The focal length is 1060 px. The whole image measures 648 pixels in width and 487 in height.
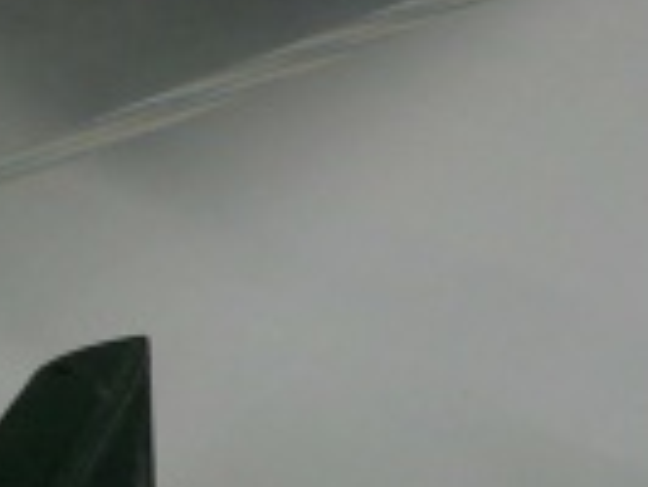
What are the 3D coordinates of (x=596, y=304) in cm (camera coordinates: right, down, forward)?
(4.8, 1.1, 18.6)

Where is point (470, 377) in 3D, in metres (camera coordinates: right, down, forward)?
(0.025, 0.023, 0.177)

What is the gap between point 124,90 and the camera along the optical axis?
24.3cm

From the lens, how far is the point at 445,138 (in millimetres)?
220

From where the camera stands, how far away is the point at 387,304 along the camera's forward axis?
19.1 centimetres

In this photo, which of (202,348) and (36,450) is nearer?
(36,450)

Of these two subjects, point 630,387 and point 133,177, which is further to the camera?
point 133,177

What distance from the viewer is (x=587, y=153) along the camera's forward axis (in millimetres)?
212

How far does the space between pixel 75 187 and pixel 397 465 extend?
0.096 meters

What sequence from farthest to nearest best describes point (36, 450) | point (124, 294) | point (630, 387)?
point (124, 294)
point (630, 387)
point (36, 450)

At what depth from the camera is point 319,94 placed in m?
0.234

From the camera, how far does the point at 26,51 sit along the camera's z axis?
25.8cm

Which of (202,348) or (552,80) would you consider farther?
(552,80)

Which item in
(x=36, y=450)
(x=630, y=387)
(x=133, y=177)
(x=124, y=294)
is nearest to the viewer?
(x=36, y=450)

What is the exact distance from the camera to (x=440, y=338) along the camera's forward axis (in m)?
0.183

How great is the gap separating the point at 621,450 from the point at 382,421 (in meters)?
0.038

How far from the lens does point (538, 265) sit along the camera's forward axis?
193 mm

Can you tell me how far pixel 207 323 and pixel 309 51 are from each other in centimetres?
8.1

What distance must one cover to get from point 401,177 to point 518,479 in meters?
0.073

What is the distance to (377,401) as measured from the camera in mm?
175

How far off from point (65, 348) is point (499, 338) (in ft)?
0.254

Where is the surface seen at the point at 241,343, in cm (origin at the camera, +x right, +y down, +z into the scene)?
(-1.5, 1.8, 18.7)
